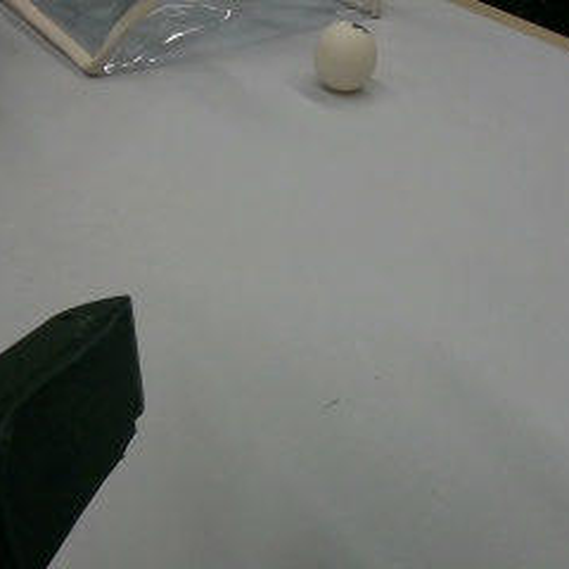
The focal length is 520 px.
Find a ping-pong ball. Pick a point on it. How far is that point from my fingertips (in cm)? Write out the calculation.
Where the fingertips would meet: pixel (386, 313), depth ≈ 11.2 cm
Ping-pong ball: pixel (344, 48), depth ≈ 30.3 cm
Ahead = object depth - fingertip depth = 30.3 - 11.2 = 19.1 cm
Right of the fingertips ≈ -0.9 cm
Down from the fingertips ≈ -14.5 cm
Total distance = √(ahead² + right² + down²) = √(19.1² + (-0.9)² + (-14.5)²) = 24.0 cm
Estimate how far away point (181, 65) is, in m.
0.331
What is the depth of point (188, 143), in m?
0.268
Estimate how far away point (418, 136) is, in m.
0.299
